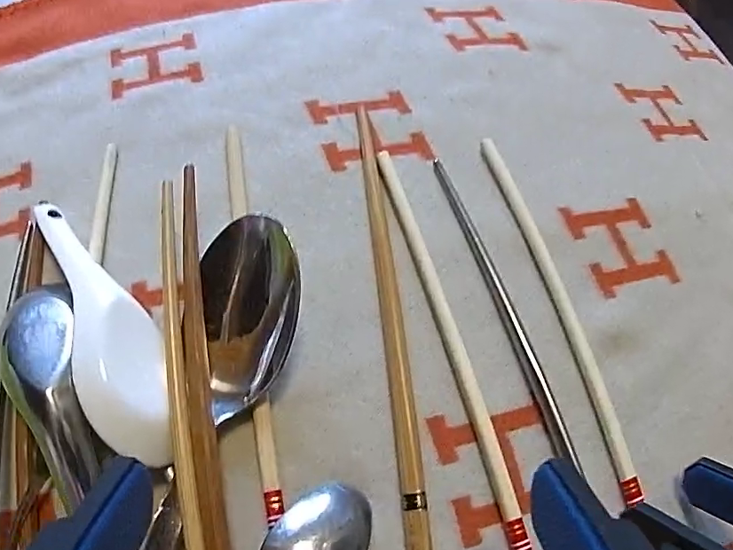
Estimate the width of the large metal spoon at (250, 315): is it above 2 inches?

no

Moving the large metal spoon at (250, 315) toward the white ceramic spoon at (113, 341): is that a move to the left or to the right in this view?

left

